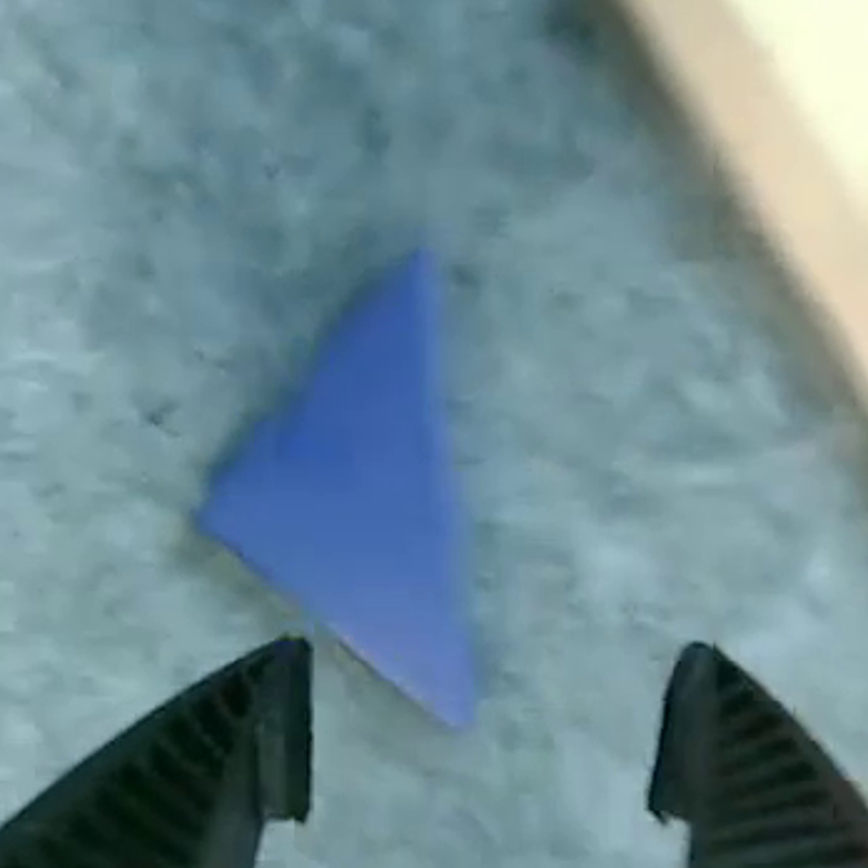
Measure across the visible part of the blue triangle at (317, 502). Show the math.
Actual size ≈ 3.6 cm
Opposite edges: (195, 516), (458, 486)
Apparent size = √((458 − 195)² + (516 − 486)²) = 265 px
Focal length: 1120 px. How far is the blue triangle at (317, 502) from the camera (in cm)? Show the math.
Distance from the camera = focal length × actual size ÷ apparent size = 1120 × 3.6 ÷ 265 = 15.2 cm
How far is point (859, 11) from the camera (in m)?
0.138
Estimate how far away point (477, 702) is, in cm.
15.9
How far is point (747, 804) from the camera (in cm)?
9.7
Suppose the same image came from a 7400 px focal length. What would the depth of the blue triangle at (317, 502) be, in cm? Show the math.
Distance from the camera = focal length × actual size ÷ apparent size = 7400 × 3.6 ÷ 265 = 100.5 cm
